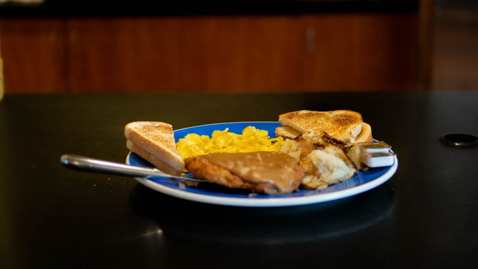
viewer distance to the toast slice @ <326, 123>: 1101 millimetres
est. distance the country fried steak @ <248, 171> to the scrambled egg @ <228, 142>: 195 millimetres
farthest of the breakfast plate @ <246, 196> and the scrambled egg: the scrambled egg
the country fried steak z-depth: 818 millimetres
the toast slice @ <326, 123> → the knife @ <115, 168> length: 365 millimetres
